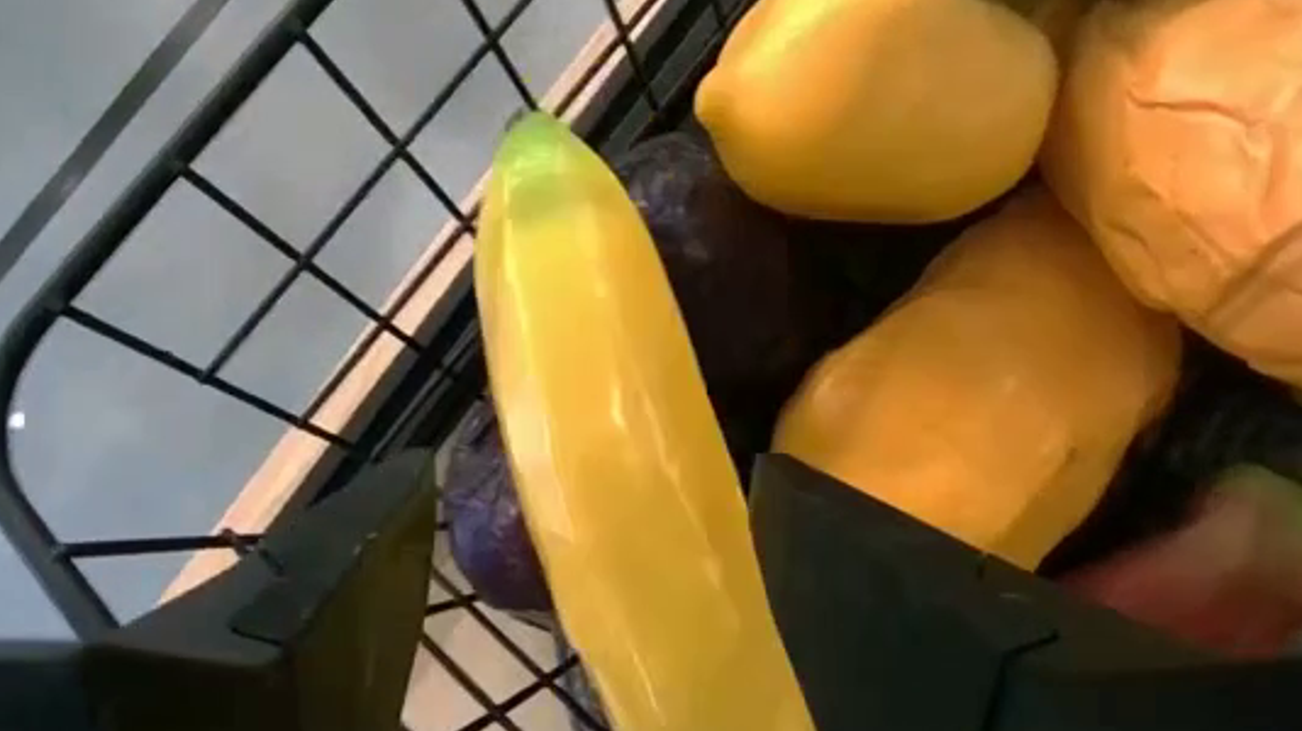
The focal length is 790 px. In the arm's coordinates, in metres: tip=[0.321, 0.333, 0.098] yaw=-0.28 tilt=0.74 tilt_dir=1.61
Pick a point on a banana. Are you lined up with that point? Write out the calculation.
Banana: at (620, 469)
Where the gripper would land if it went straight down: (630, 508)
Gap right in the image ~ -0.001 m
Gap up in the image ~ 0.006 m
Image right, in the arm's axes = (cos(yaw), sin(yaw)) = (cos(-0.28), sin(-0.28)) = (0.961, -0.276)
Image up, in the arm's axes = (-sin(yaw), cos(yaw)) = (0.276, 0.961)
Move = gap right * image right + gap up * image up = -0.001 * (0.961, -0.276) + 0.006 * (0.276, 0.961) = (0.001, 0.006) m
New position = tip + move = (0.321, 0.333) + (0.001, 0.006) = (0.322, 0.339) m
Distance to move = sqrt(0.001**2 + 0.006**2) = 0.006 m
Lined up (within 0.02 m)? 0.006 < 0.02, so yes
